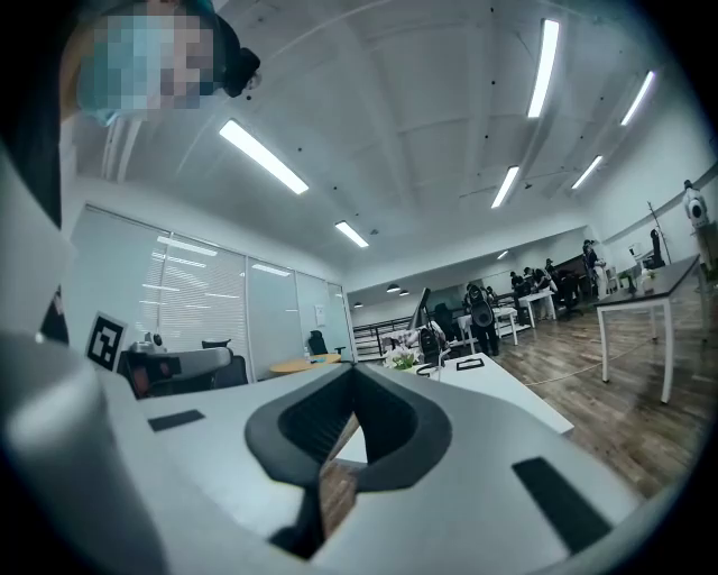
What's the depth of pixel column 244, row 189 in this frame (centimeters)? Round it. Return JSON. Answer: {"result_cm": 237}
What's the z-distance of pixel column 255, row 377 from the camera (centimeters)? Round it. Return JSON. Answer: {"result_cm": 188}
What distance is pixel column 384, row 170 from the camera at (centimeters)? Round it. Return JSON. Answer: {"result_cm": 281}
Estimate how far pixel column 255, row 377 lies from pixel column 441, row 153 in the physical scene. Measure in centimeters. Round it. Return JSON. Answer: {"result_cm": 470}
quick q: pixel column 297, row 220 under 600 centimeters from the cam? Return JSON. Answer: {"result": true}
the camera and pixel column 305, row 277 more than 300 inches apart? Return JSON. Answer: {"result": false}
